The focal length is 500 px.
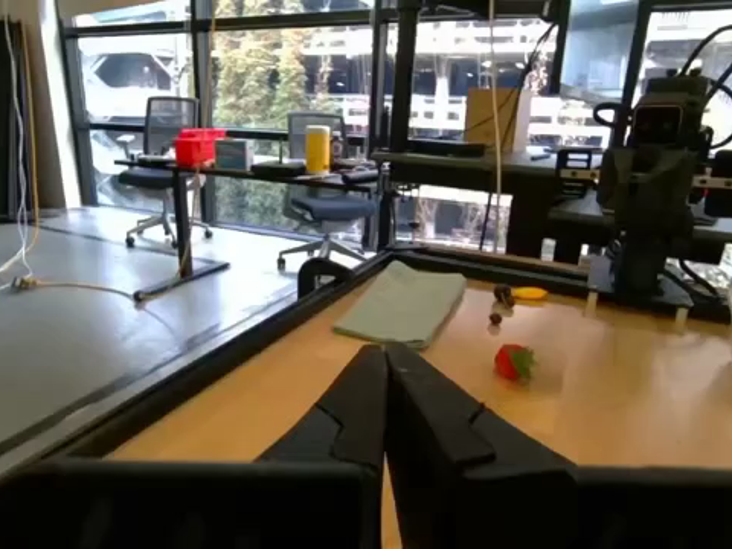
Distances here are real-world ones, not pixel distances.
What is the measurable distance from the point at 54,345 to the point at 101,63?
8.569 ft

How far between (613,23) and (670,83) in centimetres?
82.2

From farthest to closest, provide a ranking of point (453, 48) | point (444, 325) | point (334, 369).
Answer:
1. point (453, 48)
2. point (444, 325)
3. point (334, 369)

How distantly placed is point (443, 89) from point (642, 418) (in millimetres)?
2806

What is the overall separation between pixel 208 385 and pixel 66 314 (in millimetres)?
2076

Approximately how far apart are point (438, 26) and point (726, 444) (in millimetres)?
2933

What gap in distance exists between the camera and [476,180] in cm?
107.2

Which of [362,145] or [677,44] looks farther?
[362,145]

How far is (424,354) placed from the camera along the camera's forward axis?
1.670 feet

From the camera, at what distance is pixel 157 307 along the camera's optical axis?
2253mm

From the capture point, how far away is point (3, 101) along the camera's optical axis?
10.781 feet

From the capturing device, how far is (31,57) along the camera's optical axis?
134.23 inches

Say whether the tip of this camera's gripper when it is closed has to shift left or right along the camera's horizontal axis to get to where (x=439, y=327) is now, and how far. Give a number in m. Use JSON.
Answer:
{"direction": "right", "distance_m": 0.080}

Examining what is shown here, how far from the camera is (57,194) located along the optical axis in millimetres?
3695

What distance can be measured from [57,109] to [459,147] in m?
3.601

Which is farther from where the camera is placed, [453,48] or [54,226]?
[54,226]

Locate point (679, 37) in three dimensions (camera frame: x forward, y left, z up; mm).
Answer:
(2424, -1487, 1128)

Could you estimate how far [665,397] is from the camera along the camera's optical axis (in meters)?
0.453

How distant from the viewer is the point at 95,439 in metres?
0.334

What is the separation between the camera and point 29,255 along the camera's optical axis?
2823mm

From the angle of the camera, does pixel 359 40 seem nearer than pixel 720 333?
No

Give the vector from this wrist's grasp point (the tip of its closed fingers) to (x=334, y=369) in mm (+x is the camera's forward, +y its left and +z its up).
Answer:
(358, 34, -70)

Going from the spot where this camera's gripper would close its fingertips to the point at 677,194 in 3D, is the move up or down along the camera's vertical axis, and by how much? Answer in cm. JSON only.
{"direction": "up", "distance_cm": 10.0}

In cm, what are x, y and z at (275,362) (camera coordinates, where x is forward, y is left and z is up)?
(47.4, 8.9, -8.5)

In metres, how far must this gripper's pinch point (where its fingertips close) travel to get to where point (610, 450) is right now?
0.337

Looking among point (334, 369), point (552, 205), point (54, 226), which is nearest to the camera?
point (334, 369)

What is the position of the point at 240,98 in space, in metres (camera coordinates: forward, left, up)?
(3.341, 0.866, 1.206)
